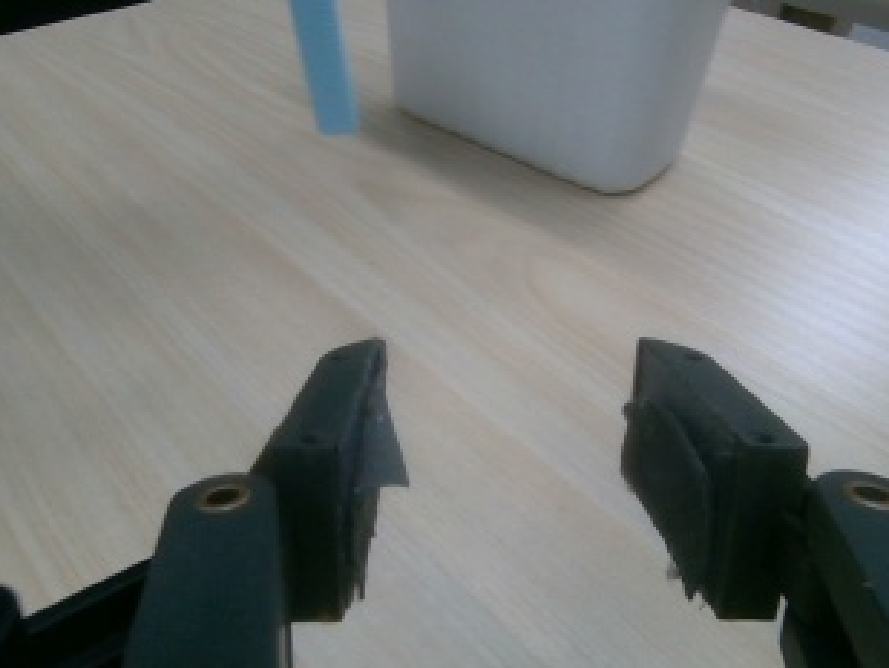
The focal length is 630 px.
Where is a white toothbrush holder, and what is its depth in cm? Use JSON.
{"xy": [562, 79], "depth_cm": 24.3}
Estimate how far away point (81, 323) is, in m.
0.208
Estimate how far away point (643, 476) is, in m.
0.094
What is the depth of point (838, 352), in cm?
20.8
